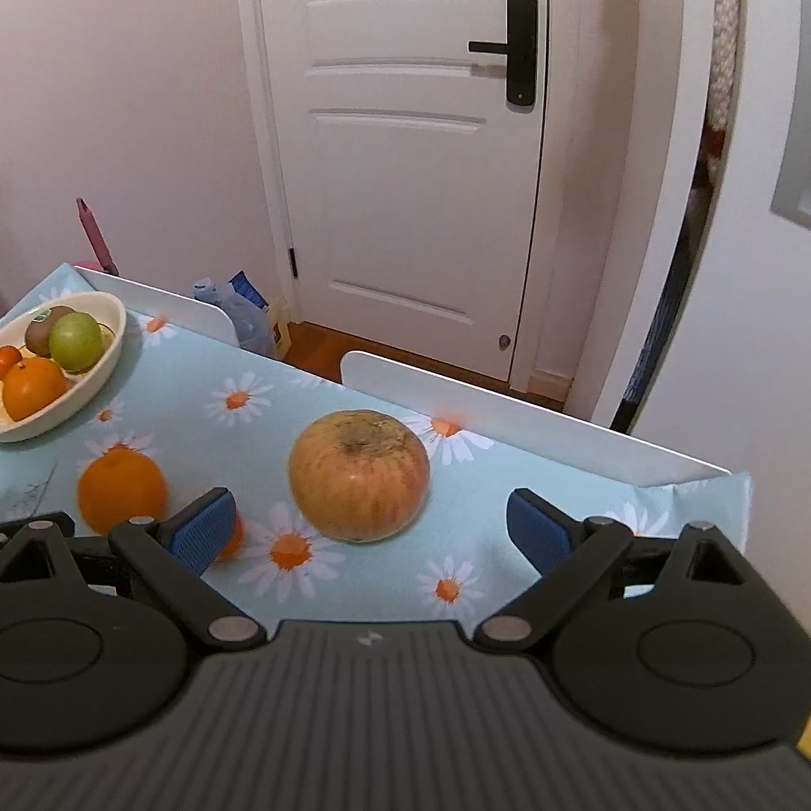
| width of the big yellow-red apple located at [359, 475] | 0.072 m. |
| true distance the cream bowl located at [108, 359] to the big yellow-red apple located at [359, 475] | 0.250 m. |
